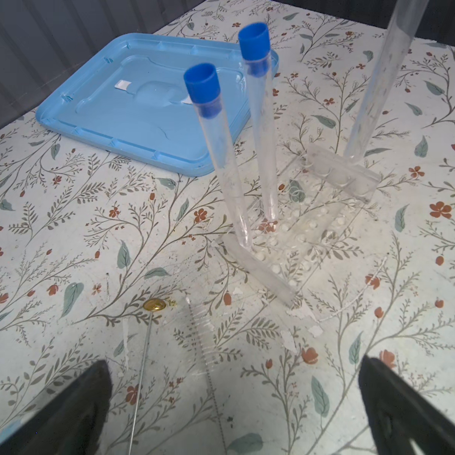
What translation, sideways and vertical only, points the jaws at the blue-capped test tube near (253,36)? (Unit: centimeters) Answer in a sentence.
=> Lining the jaws up with the blue-capped test tube near (253,36) requires a translation of 1 cm right and 11 cm up.
Tell me the distance from the viewpoint to the blue-capped test tube near (253,36). (Unit: centimeters) Answer in a sentence.
=> The estimated depth of the blue-capped test tube near (253,36) from the camera is 12 cm.
